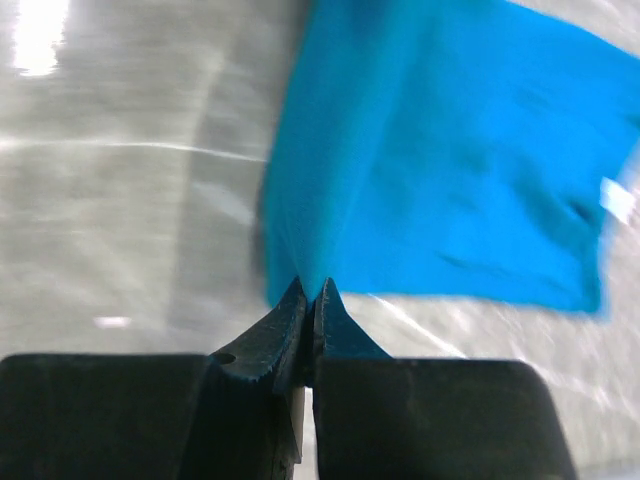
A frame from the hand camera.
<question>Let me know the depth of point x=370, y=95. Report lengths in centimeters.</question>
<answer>Close to 22.1 cm.</answer>
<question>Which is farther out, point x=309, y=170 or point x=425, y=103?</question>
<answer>Point x=425, y=103 is more distant.</answer>
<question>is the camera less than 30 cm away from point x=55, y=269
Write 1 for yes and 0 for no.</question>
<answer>1</answer>
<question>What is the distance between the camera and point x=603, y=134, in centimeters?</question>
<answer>That's 32.7 cm.</answer>
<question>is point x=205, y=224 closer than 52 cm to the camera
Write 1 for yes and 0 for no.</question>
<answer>1</answer>
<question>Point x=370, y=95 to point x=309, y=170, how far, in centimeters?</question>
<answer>Straight line: 5.7 cm.</answer>
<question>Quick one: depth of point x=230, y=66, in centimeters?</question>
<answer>Looks like 20.1 cm.</answer>
